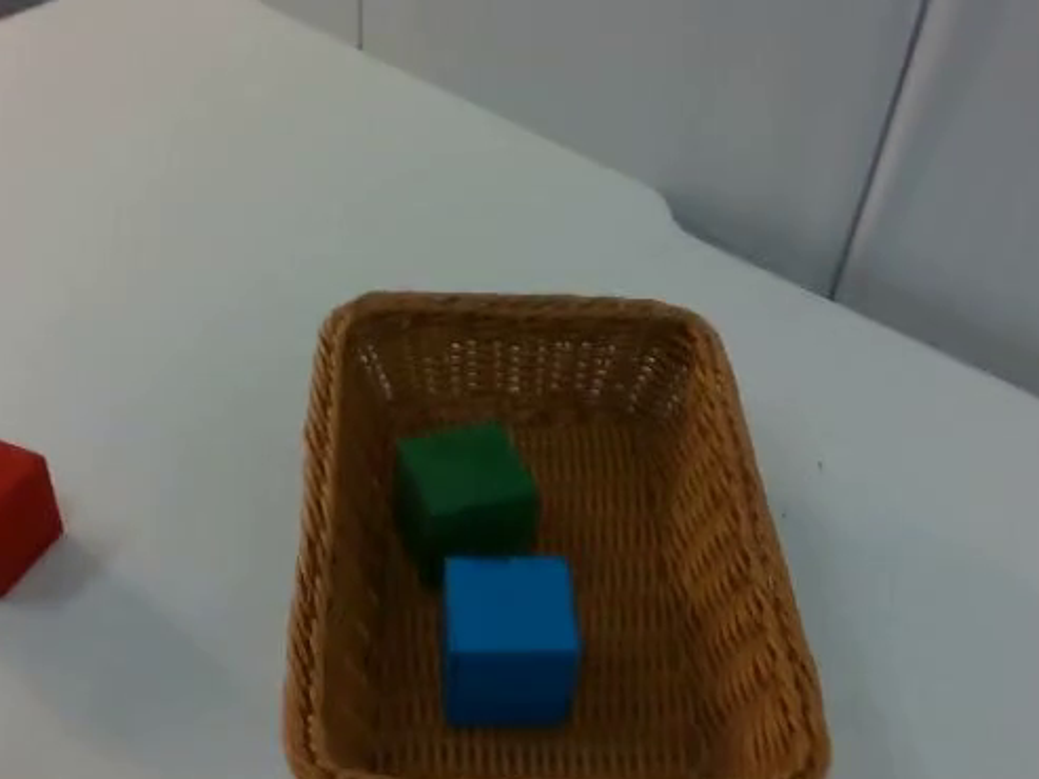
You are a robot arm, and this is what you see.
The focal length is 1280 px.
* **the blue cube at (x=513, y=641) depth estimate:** 0.49 m
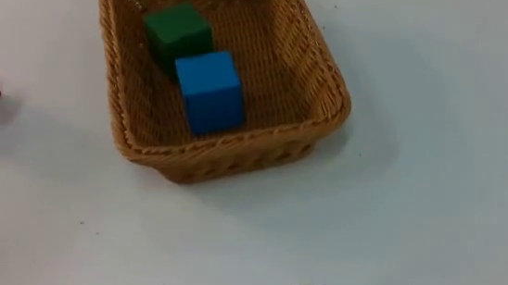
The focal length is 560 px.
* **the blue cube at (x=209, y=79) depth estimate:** 0.50 m
